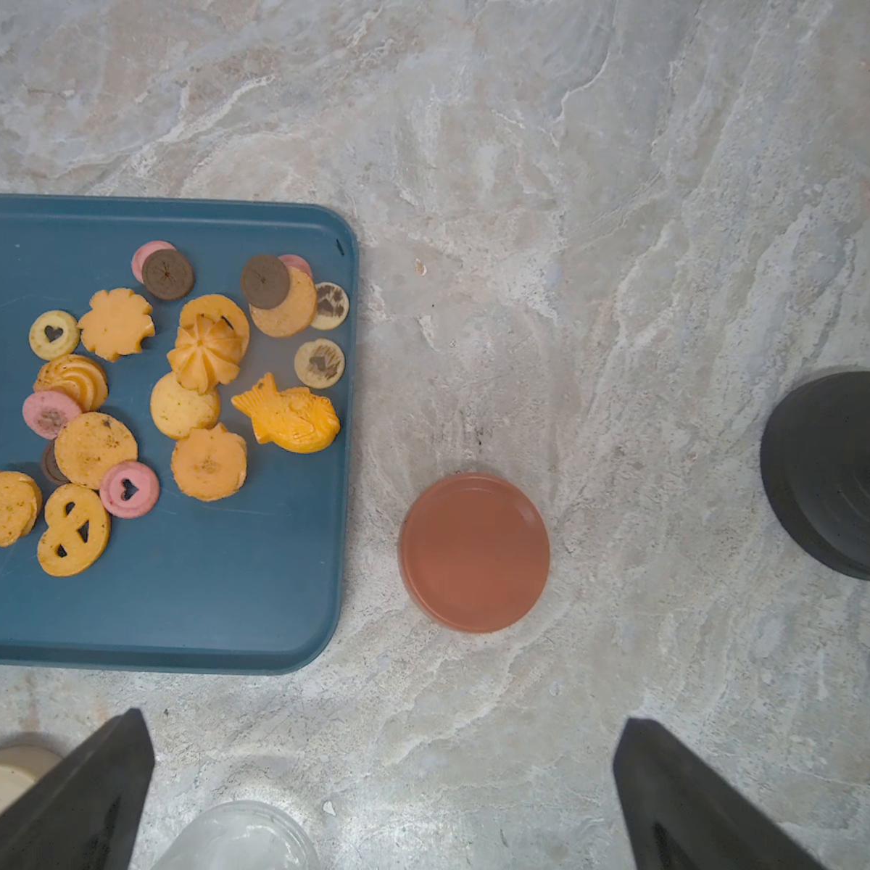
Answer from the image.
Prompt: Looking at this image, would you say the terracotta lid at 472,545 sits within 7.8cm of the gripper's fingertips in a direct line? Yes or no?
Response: No.

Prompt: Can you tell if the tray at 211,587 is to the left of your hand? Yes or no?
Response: Yes.

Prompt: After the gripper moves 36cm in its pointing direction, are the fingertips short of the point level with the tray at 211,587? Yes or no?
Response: No.

